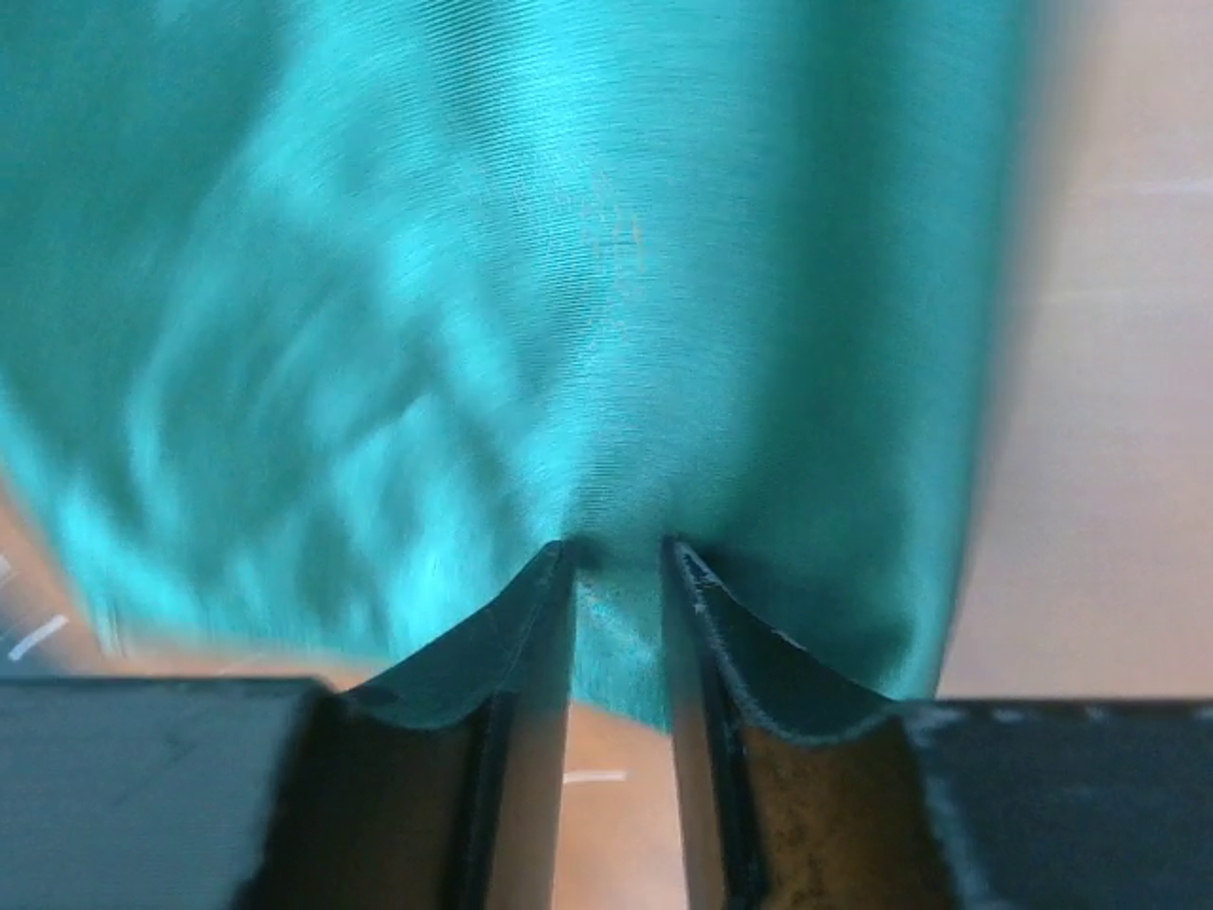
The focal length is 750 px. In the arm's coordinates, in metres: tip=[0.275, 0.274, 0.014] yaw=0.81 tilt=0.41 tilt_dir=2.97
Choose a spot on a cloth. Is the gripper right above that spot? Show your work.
Cloth: at (393, 294)
Spot straight below the gripper: (622, 537)
Error right in the picture ≈ -0.046 m
Error up in the picture ≈ 0.048 m
Picture right, in the arm's axes = (cos(yaw), sin(yaw)) = (cos(0.81), sin(0.81)) = (0.689, 0.724)
Picture up, in the arm's axes = (-sin(yaw), cos(yaw)) = (-0.724, 0.689)
Move = error right * picture right + error up * picture up = -0.046 * (0.689, 0.724) + 0.048 * (-0.724, 0.689) = (-0.066, 0.000) m
Target = tip + move = (0.275, 0.274) + (-0.066, 0.000) = (0.209, 0.274) m
Distance to move = sqrt((-0.066)^2 + 0.000^2) = 0.066 m
Lined up (within 0.02 m)? 0.066 >= 0.02, so no
